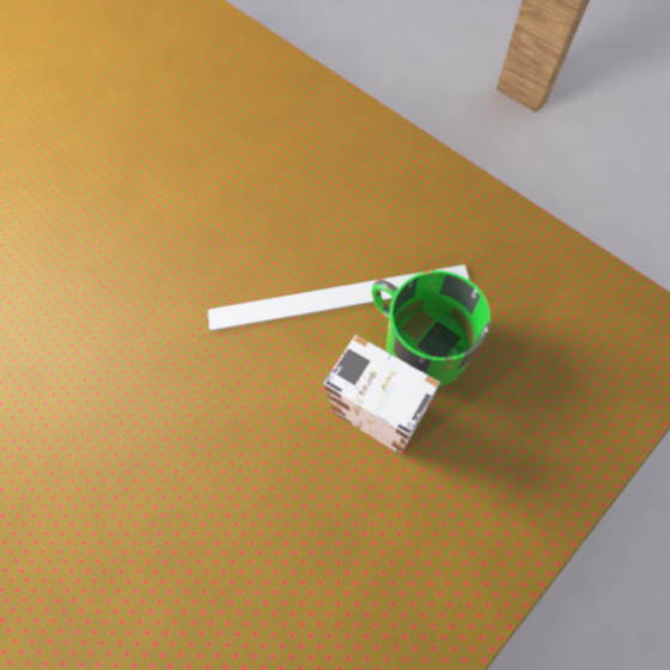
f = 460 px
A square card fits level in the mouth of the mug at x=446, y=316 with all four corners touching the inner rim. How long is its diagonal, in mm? About 80 millimeters.
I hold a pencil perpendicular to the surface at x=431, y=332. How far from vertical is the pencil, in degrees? About 0°.
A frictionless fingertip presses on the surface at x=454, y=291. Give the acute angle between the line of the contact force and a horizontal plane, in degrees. About 0°.
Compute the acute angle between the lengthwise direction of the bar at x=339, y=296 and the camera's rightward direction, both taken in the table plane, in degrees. About 9°.
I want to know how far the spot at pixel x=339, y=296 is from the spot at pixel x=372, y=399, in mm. About 178 millimeters.
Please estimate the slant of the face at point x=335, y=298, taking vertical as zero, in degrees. About 90°.
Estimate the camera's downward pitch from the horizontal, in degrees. About 68°.
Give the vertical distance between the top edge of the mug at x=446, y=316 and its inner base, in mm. About 81 millimeters.
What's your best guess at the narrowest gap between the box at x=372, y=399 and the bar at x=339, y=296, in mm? About 77 millimeters.
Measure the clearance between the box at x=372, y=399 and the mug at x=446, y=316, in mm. About 18 millimeters.
